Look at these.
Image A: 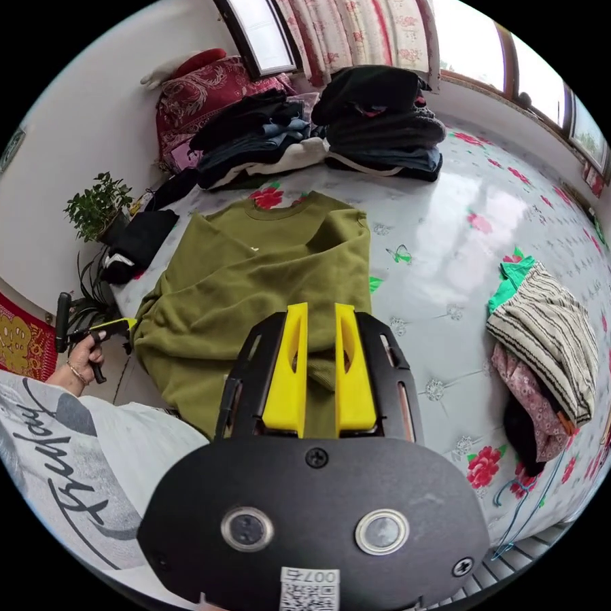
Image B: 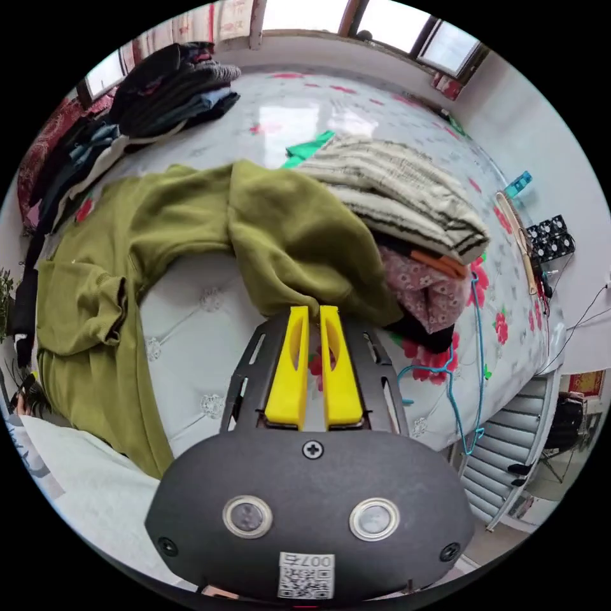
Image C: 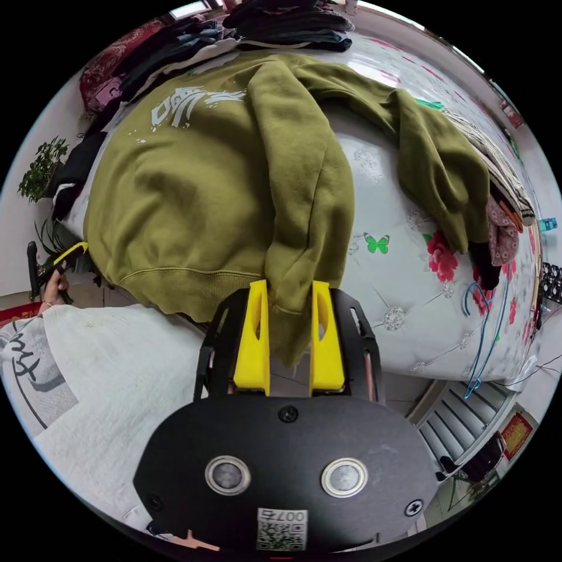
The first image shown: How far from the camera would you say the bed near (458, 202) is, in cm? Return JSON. {"estimate_cm": 39.1}
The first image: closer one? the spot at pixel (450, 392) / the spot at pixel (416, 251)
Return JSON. {"estimate": "spot at pixel (450, 392)"}
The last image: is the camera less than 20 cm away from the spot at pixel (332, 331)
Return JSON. {"estimate": true}
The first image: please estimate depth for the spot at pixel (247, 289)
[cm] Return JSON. {"estimate_cm": 36.2}
